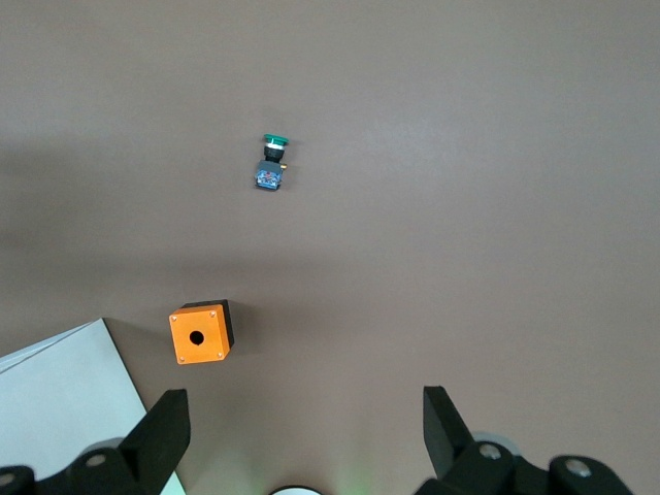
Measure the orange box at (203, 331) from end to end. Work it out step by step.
Real span ≈ 8.9 cm
Edges: (172, 336), (231, 328)
Apparent span = √((231 − 172)² + (336 − 328)²) = 60 px
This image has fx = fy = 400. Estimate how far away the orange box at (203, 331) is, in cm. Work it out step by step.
Distance from the camera = focal length × real span / apparent span = 400 × 8.9 / 60 = 59.3 cm
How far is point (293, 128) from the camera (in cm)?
60.6
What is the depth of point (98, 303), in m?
0.651
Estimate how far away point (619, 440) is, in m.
0.674
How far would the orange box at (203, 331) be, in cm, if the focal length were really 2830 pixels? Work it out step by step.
Distance from the camera = focal length × real span / apparent span = 2830 × 8.9 / 60 = 419.8 cm
